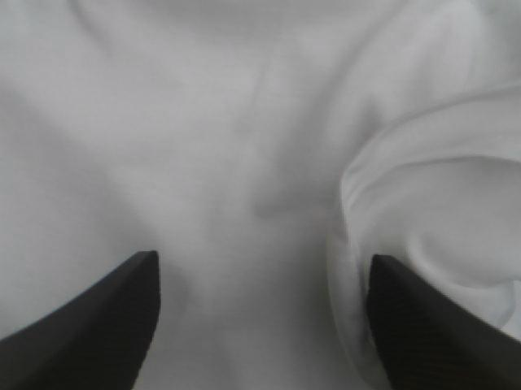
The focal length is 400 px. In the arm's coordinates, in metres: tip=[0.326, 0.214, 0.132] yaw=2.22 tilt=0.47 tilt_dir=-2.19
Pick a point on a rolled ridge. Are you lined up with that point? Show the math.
Rolled ridge: pixel (348, 276)
Going straight down, the gripper lands at: (277, 263)
Offset right in the image ≈ 0.026 m
Offset up in the image ≈ -0.001 m
Image right, in the arm's axes = (cos(yaw), sin(yaw)) = (cos(2.22), sin(2.22)) = (-0.605, 0.797)
Image up, in the arm's axes = (-sin(yaw), cos(yaw)) = (-0.797, -0.605)
Move = offset right × image right + offset up × image up = 0.026 × (-0.605, 0.797) + (-0.001) × (-0.797, -0.605) = (-0.015, 0.021) m
Goal = tip + move = (0.326, 0.214) + (-0.015, 0.021) = (0.311, 0.235) m
Length of the move = √((-0.015)² + 0.021²) = 0.026 m
Lined up (within 0.02 m)? 0.026 ≥ 0.02, so no
